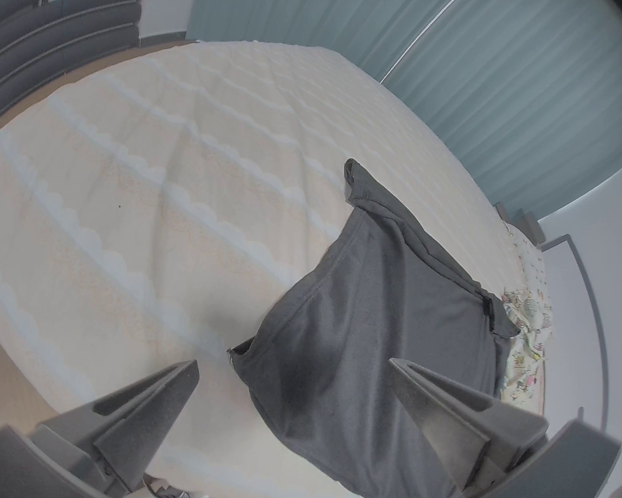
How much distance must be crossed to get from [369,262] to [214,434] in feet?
0.658

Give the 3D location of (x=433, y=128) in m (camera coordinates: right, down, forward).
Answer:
(0.872, -0.849, 1.222)

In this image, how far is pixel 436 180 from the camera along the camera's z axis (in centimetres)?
51.2

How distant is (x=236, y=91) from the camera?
0.822ft

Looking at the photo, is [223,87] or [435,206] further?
[435,206]

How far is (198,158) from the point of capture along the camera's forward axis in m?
0.169

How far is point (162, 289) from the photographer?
11.2cm

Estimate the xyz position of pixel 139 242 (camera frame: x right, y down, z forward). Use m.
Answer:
(-0.119, -0.007, 0.115)

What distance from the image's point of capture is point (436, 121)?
3.874 ft

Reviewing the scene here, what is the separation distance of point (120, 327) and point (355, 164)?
0.300 m

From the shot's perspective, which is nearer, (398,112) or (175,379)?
(175,379)

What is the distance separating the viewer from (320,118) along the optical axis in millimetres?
322

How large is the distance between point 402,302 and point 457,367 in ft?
0.498

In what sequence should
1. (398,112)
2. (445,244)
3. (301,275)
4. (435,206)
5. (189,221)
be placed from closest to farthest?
1. (189,221)
2. (301,275)
3. (445,244)
4. (435,206)
5. (398,112)

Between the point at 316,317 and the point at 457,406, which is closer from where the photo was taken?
the point at 457,406

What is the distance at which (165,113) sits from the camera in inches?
6.76

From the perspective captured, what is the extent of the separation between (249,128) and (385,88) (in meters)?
1.106

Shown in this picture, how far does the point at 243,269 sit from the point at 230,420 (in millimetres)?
107

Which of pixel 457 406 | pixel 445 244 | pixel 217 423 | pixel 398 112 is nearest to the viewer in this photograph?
pixel 457 406

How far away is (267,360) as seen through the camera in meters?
0.124

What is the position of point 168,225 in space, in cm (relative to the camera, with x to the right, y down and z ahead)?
(-10.6, -1.9, 13.1)

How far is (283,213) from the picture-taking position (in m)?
0.190

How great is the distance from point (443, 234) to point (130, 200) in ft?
1.544
